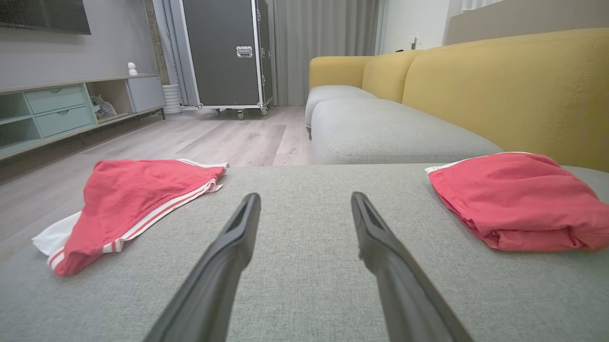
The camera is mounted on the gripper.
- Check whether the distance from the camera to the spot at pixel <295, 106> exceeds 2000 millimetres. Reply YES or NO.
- YES.
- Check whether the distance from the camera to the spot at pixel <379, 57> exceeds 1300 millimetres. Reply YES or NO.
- YES.
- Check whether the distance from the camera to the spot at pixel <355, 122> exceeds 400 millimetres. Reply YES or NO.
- YES.
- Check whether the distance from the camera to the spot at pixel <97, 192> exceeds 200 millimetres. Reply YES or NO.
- YES.
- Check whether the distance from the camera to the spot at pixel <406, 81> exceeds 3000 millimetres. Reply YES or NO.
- NO.
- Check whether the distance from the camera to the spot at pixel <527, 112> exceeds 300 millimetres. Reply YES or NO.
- YES.
